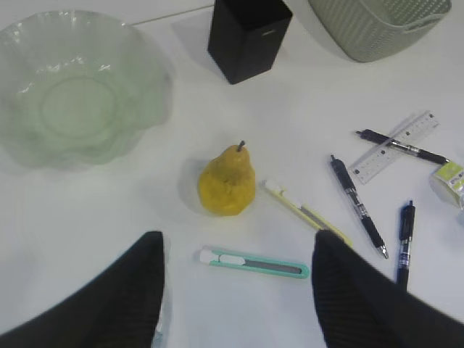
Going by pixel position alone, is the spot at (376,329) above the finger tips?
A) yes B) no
B) no
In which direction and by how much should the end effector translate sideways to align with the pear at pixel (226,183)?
left by 1.1 centimetres
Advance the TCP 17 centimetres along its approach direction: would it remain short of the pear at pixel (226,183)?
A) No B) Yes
B) Yes
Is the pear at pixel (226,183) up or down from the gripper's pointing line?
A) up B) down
B) down
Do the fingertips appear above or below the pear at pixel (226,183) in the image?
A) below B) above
A) below
